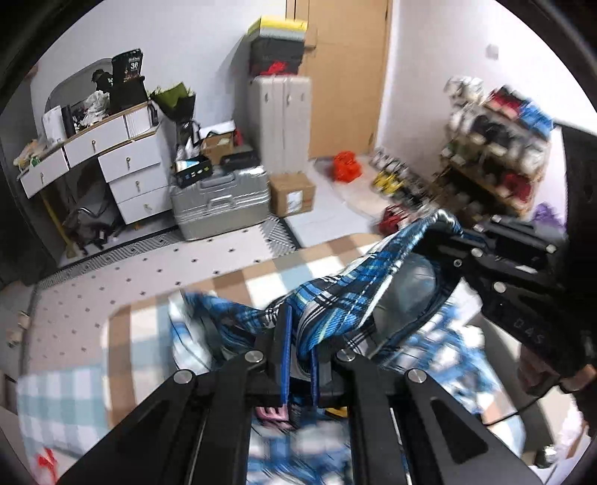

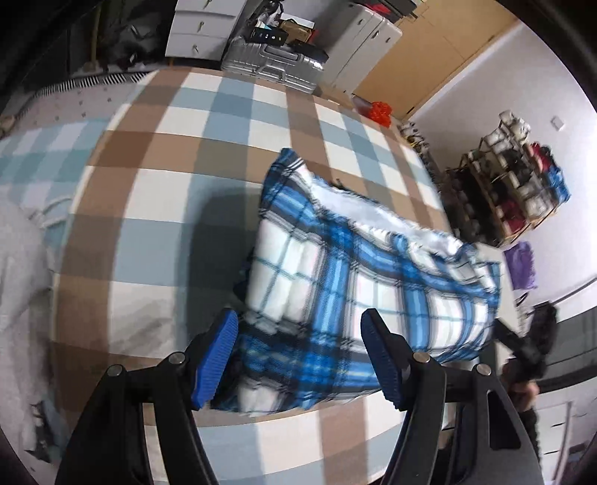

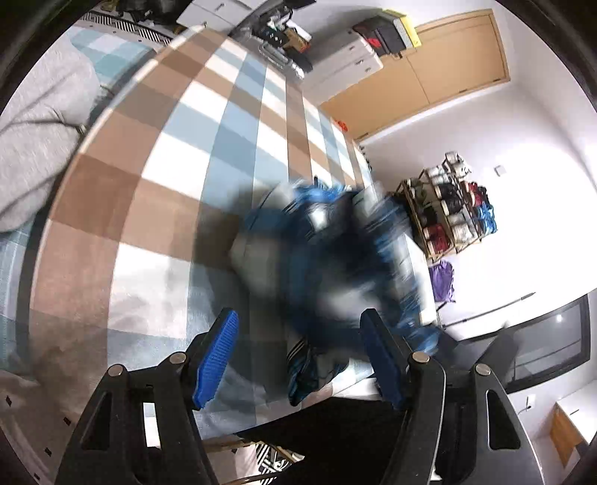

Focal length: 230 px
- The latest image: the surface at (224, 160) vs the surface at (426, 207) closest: surface at (224, 160)
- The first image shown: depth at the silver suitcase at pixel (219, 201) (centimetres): 94.0
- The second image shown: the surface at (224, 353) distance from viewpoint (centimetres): 9.1
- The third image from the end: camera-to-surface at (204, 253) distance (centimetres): 98.7
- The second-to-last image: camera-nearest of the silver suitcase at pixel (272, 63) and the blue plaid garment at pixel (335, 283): blue plaid garment
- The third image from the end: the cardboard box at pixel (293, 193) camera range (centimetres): 111.6
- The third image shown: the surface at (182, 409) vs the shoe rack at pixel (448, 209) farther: shoe rack at pixel (448, 209)
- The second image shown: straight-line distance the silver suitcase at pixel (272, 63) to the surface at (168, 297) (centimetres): 105.1
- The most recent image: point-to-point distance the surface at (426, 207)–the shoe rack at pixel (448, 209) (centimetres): 18.4
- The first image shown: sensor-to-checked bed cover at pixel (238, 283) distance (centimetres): 37.9
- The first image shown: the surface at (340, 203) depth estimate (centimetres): 128.0
